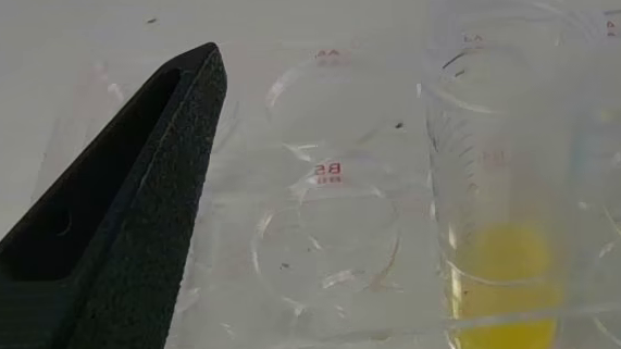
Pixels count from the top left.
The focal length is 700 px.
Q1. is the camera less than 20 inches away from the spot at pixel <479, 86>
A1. Yes.

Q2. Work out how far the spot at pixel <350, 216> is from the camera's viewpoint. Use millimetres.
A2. Its depth is about 239 millimetres.

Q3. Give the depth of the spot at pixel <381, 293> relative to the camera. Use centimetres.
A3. That's 22.1 centimetres.

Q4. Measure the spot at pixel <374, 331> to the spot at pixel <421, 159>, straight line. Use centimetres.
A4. Just about 6.4 centimetres.

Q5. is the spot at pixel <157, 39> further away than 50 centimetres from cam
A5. No.

